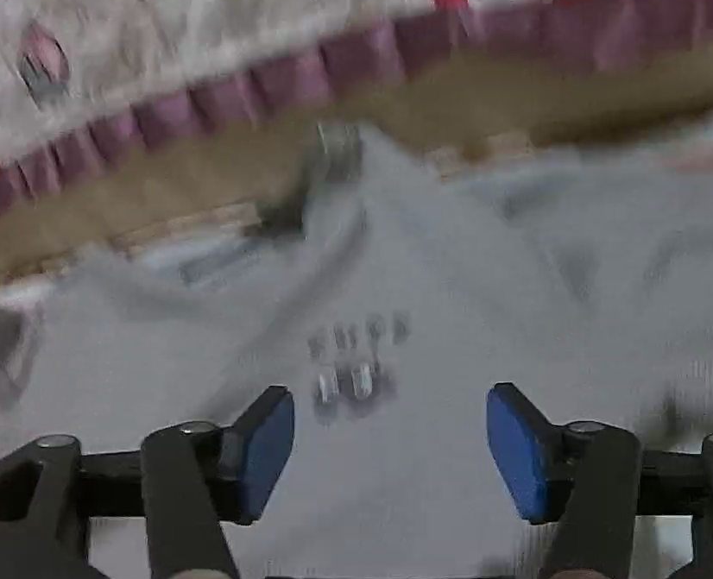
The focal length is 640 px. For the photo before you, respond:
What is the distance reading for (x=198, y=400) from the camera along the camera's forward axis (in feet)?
1.16

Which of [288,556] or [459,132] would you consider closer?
[288,556]

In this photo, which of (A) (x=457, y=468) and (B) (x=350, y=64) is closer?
(A) (x=457, y=468)

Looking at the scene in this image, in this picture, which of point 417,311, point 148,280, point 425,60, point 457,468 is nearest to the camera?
point 457,468

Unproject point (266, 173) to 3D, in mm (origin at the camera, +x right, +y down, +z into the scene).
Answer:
(-73, -93, 512)

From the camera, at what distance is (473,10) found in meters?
0.34

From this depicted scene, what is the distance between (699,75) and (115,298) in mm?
462

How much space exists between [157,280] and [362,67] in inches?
8.87

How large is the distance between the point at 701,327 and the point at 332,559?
183 mm

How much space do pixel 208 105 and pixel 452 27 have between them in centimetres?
20.1

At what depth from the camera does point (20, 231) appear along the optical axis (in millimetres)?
640

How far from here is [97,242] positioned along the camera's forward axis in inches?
24.37

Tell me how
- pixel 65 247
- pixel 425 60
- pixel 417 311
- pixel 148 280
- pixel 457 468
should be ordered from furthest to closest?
pixel 65 247
pixel 148 280
pixel 425 60
pixel 417 311
pixel 457 468

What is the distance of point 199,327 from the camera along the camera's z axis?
41.0cm

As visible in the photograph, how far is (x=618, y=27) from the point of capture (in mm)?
326

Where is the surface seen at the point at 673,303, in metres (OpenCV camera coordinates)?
(0.142, 0.008, 0.264)

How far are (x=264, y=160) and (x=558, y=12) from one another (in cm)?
26.4

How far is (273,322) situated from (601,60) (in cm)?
24.6

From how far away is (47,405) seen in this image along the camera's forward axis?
421 millimetres

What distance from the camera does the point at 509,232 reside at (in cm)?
33.9

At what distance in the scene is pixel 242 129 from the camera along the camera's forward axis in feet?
1.59

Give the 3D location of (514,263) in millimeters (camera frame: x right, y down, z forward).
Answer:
(81, -13, 321)
